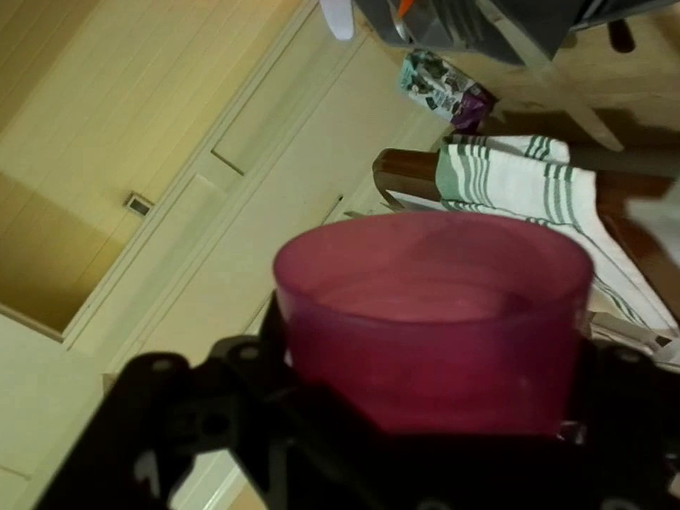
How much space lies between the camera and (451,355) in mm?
113

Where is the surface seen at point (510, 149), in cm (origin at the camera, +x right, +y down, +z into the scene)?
(18.5, -11.6, 58.4)

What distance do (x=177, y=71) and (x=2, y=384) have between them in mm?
1657

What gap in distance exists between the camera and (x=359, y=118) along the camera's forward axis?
208.6 centimetres

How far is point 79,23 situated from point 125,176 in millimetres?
733

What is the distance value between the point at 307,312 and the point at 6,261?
2.783 m

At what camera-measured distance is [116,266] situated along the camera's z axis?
178.8cm

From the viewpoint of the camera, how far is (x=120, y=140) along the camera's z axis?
2.516m

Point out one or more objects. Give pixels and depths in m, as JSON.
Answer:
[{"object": "pink translucent cup", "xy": [447, 382], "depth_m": 0.115}]

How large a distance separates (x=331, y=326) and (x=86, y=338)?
75.15 inches

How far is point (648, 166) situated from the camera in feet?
2.080

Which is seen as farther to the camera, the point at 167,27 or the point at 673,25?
the point at 167,27

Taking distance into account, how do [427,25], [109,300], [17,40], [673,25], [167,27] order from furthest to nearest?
[167,27], [17,40], [109,300], [427,25], [673,25]

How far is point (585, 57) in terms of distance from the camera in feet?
1.904

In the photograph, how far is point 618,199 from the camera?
473mm

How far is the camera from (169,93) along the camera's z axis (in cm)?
257.3

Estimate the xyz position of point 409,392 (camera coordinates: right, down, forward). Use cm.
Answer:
(1.5, 3.1, 11.7)
